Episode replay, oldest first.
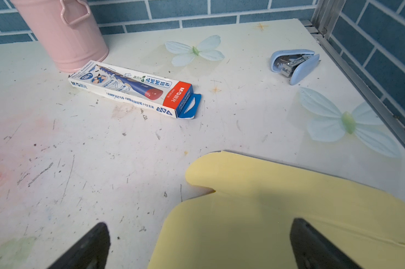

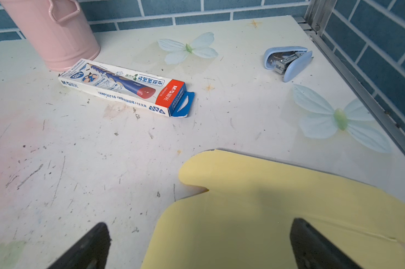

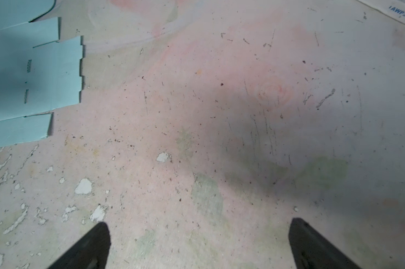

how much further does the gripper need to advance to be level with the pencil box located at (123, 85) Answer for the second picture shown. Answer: I'd say 7.3 inches.
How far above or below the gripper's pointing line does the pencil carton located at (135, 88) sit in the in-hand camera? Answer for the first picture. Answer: I'd say 0.5 inches up.
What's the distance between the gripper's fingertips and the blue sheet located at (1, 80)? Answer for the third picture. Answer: 14.4 inches, roughly.
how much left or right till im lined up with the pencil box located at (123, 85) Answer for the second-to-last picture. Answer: It comes to 3.8 inches left.
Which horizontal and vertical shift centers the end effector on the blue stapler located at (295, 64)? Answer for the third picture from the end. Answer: 5.4 inches right and 1.6 inches up, roughly.
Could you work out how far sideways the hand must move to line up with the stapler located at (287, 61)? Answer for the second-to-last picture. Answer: 5.0 inches right to line up with the stapler located at (287, 61).
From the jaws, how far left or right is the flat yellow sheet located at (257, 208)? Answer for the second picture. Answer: It's 2.1 inches right.
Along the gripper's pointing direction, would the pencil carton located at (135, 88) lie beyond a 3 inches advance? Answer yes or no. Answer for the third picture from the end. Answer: Yes
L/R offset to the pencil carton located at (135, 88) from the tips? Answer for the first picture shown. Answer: Best guess: 3.2 inches left.
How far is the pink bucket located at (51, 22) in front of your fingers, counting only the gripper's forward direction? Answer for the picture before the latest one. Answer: Approx. 9.1 inches.
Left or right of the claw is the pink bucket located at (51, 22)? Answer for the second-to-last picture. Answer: Looks like left.
